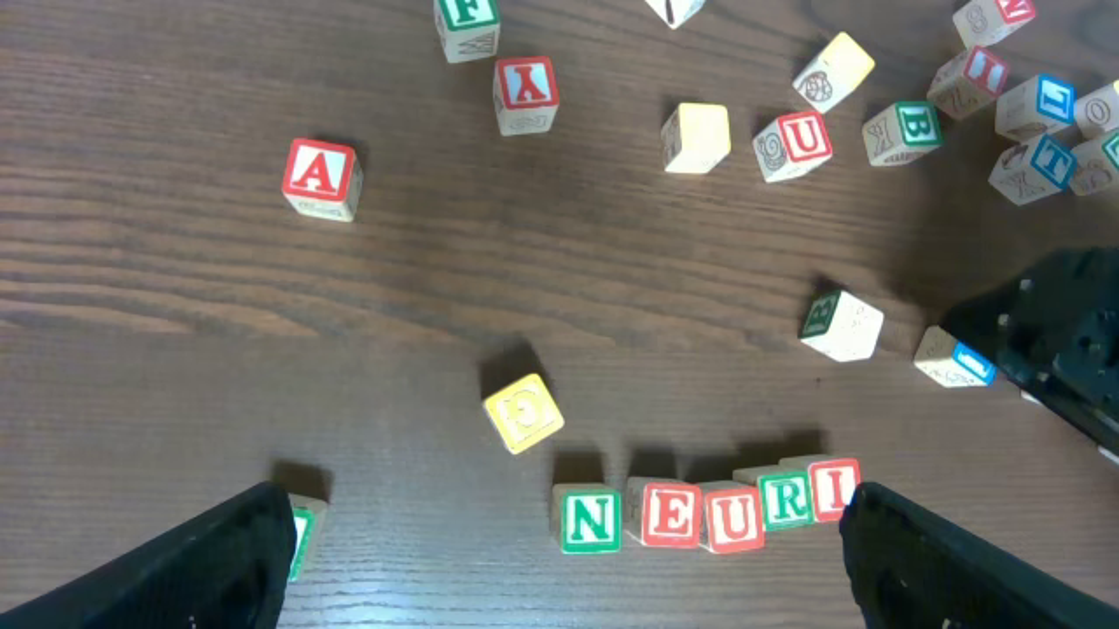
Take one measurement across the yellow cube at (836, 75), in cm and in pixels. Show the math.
Physical size ≈ 3.1 cm
Opposite edges: (817, 58), (853, 91)
Apparent size = √((853 - 817)² + (91 - 58)²) = 49 px
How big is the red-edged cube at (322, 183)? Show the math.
Physical size ≈ 3.7 cm
Opposite edges: (316, 215), (330, 143)
Apparent size = √((330 - 316)² + (215 - 143)²) = 73 px
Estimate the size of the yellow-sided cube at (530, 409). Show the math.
Physical size ≈ 3.1 cm
Opposite edges: (496, 429), (551, 398)
Apparent size = √((551 - 496)² + (429 - 398)²) = 63 px
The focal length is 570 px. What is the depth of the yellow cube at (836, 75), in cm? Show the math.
Depth = focal length × physical size / apparent size = 570 × 3.1 / 49 = 36.1 cm
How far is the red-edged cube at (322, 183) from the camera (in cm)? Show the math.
Depth = focal length × physical size / apparent size = 570 × 3.7 / 73 = 28.9 cm
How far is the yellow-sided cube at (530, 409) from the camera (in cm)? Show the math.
Depth = focal length × physical size / apparent size = 570 × 3.1 / 63 = 28.0 cm
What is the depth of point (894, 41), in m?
0.398
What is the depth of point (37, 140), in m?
0.283
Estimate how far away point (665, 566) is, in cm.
31.1
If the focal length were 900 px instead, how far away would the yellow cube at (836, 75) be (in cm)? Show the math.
Depth = focal length × physical size / apparent size = 900 × 3.1 / 49 = 56.9 cm
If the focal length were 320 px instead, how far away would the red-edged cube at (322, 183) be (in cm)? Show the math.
Depth = focal length × physical size / apparent size = 320 × 3.7 / 73 = 16.2 cm
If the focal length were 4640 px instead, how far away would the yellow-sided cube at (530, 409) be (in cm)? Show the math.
Depth = focal length × physical size / apparent size = 4640 × 3.1 / 63 = 228.3 cm
